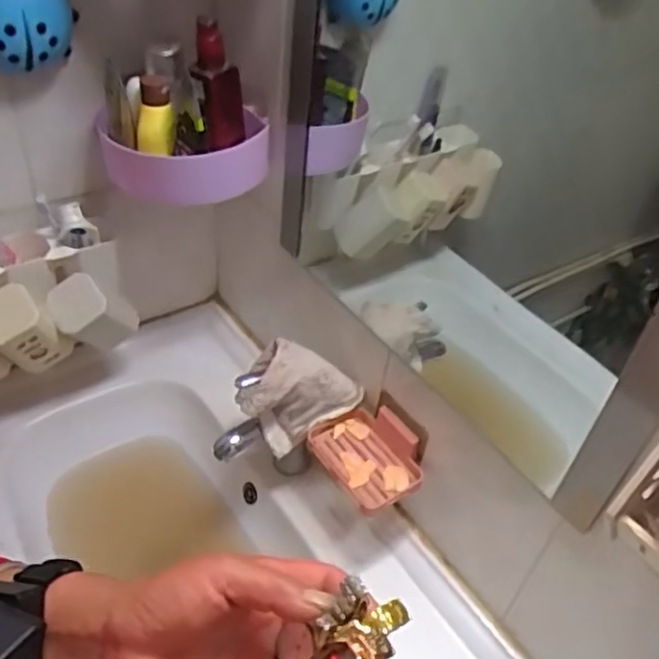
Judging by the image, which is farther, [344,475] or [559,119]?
[559,119]

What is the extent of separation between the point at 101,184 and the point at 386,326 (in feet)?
1.293

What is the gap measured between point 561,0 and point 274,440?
0.894 m

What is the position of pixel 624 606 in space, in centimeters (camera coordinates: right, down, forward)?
(29.7, 27.9, 66.1)

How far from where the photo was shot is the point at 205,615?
0.321 m

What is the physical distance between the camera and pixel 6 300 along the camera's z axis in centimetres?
72.3

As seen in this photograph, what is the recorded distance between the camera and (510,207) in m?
1.171

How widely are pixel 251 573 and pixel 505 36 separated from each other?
42.03 inches

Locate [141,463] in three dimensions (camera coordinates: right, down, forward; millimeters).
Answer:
(-256, 183, 897)

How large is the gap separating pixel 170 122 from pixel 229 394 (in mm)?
381

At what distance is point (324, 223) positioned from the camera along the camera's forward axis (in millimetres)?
1054

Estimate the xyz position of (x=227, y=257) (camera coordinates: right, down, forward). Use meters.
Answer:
(-0.140, -0.098, 0.901)

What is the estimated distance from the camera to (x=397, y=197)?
1036 mm

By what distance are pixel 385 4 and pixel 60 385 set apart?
0.676 meters

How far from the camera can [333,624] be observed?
343 mm

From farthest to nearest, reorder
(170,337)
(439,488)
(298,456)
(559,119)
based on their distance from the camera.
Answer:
(559,119)
(170,337)
(298,456)
(439,488)

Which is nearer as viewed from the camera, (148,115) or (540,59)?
(148,115)

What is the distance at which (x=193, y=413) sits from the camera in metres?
0.922

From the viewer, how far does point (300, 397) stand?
0.763 metres

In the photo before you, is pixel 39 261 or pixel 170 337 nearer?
pixel 39 261

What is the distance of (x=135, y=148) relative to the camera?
701 mm

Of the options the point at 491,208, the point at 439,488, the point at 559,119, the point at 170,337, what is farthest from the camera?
the point at 559,119

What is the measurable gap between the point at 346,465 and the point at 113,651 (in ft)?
1.466
